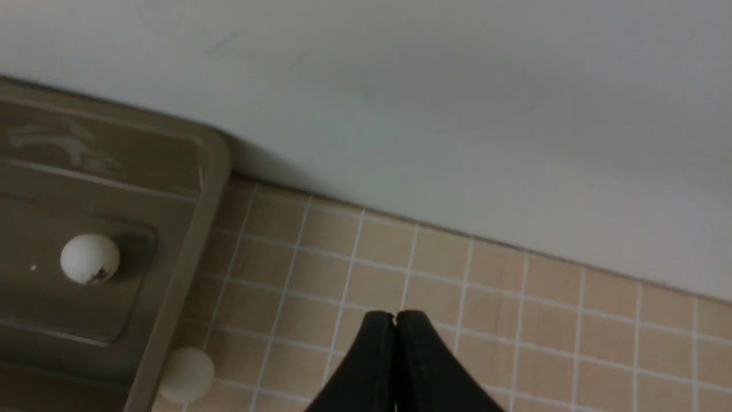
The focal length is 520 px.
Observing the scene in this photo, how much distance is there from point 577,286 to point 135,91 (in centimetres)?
36.9

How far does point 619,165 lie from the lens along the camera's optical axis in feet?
0.927

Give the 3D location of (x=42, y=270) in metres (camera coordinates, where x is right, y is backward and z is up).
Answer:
(-0.264, -0.411, -0.044)

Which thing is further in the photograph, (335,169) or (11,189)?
(11,189)

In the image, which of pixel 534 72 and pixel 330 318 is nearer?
pixel 534 72

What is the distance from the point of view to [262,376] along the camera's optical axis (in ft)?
1.296

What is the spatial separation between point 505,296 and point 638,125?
0.697 ft

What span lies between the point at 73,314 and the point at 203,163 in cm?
15.8

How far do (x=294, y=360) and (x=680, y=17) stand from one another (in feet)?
1.086

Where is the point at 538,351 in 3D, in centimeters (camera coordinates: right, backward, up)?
(12.8, -41.1, -10.8)

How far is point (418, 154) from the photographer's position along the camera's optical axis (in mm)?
333

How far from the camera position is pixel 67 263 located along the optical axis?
0.380 m

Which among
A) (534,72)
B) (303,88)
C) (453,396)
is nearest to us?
(453,396)

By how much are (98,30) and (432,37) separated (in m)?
0.192

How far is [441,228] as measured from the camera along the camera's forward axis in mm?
444

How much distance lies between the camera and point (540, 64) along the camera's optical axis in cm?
22.1

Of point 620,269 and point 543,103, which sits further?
point 620,269

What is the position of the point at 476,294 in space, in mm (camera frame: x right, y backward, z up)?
(81, -425, -65)

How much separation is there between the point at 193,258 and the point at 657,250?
326mm

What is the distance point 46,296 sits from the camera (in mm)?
405

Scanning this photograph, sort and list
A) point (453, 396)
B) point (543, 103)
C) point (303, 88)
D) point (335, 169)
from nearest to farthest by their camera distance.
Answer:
1. point (453, 396)
2. point (543, 103)
3. point (303, 88)
4. point (335, 169)

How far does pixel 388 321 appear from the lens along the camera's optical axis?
0.108 meters

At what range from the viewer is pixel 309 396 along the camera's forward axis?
1.286 ft
